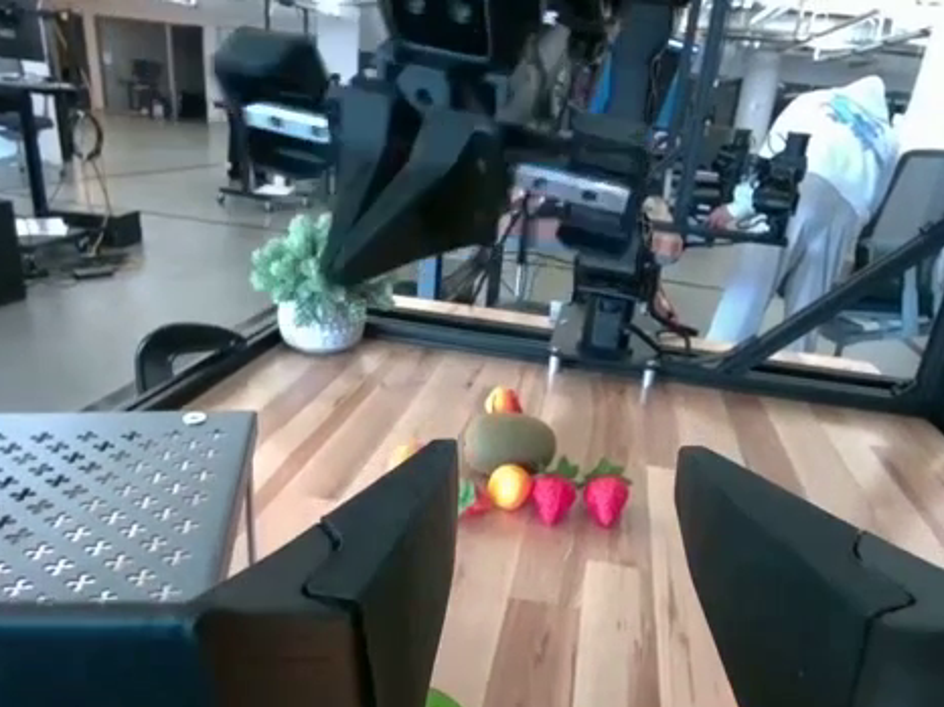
Operator: For the perforated grey metal stand at column 82, row 507 to come early in a sideways sweep across the picture, which side should the sweep start on, left or right?
Robot: left
Operator: Which side should I shove the perforated grey metal stand at column 82, row 507 from, left or right, so it slides out of the frame across the closer side edge?
Robot: right
